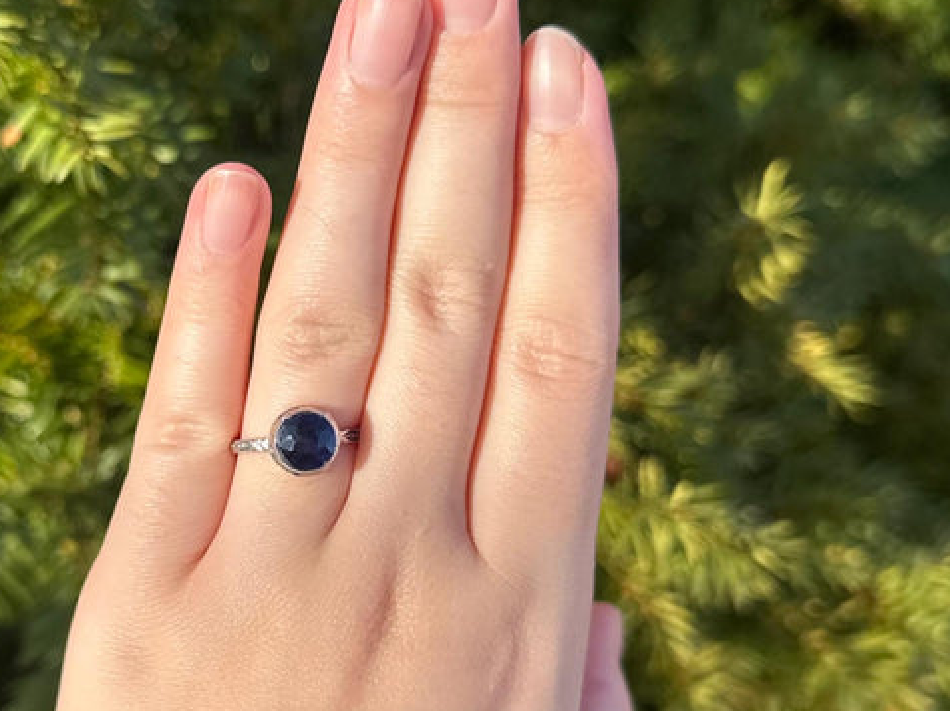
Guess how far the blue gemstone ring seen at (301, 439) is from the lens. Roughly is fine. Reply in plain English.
The camera is separated from the blue gemstone ring seen at (301, 439) by 207 millimetres.
